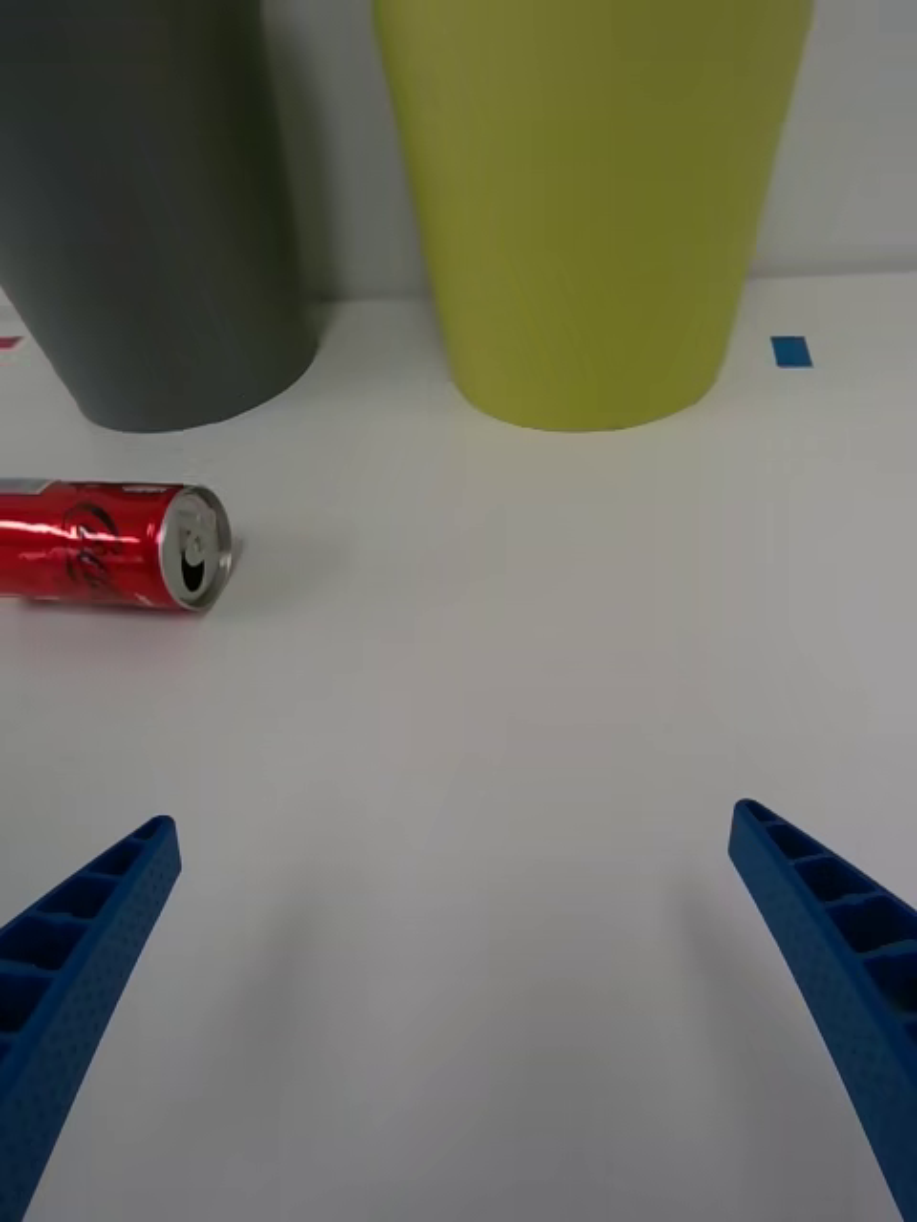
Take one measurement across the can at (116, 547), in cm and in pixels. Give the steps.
True span ≈ 5.1 cm
Opposite edges: (115, 606), (118, 484)
Apparent span = √((118 - 115)² + (606 - 484)²) = 122 px
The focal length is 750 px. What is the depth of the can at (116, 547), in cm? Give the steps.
Distance from the camera = focal length × true span / apparent span = 750 × 5.1 / 122 = 31.4 cm
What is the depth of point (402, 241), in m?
0.509
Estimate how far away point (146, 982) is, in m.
0.217
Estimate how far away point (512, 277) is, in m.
0.337
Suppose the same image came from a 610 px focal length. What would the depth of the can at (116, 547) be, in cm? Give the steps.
Distance from the camera = focal length × true span / apparent span = 610 × 5.1 / 122 = 25.5 cm
